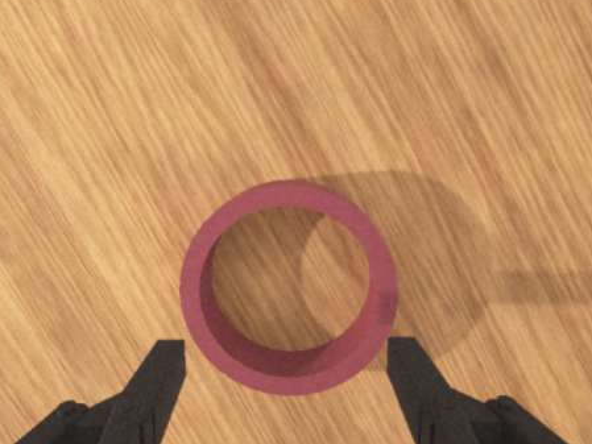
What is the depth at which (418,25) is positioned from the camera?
0.623 feet

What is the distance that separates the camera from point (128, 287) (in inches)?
8.57

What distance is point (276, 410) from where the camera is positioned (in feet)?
0.75

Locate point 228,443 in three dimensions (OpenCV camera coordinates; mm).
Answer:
(-34, 112, 232)

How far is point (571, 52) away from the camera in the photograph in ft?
0.62

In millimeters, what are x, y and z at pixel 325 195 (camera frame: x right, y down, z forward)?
(12, -11, 182)

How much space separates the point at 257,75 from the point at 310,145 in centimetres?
4.0

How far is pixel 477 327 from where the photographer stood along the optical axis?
216mm

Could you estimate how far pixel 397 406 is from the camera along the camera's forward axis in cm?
22.5

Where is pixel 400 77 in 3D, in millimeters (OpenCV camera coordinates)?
(46, -65, 194)

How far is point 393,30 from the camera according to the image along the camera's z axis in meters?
0.19

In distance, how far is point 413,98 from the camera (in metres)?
0.20

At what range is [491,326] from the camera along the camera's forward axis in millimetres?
216
